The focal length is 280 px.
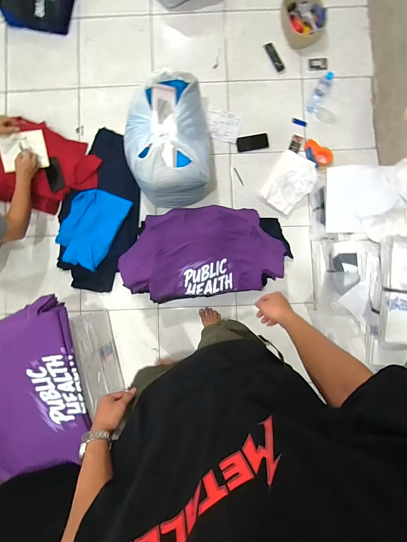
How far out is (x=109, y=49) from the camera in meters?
1.434

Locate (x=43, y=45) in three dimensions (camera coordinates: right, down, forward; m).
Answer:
(-0.818, -1.156, 1.433)

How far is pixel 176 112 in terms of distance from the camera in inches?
44.18

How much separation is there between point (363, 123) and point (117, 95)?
1243 millimetres

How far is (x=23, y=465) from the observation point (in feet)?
3.075

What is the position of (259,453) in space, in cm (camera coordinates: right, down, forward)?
(4.7, 15.4, 23.6)

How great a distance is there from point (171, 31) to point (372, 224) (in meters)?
1.367

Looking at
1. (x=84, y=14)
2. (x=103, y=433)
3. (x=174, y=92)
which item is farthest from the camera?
(x=84, y=14)

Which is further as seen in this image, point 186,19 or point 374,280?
point 186,19

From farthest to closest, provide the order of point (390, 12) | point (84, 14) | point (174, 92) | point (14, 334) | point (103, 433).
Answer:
point (84, 14), point (390, 12), point (174, 92), point (14, 334), point (103, 433)

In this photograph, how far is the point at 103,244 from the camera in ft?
4.339

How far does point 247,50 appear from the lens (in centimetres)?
142.5

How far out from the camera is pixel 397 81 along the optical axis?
1251 millimetres

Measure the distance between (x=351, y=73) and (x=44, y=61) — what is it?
1.568 metres

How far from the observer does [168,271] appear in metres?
1.194

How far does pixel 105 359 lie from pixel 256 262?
0.778m

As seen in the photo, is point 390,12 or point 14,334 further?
point 390,12

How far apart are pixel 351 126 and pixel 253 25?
2.331 feet

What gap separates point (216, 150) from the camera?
1.407 meters

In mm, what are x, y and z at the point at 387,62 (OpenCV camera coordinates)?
(863, -981, 1315)

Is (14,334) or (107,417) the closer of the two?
(107,417)

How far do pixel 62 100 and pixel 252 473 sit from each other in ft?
5.778

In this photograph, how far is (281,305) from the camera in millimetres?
670
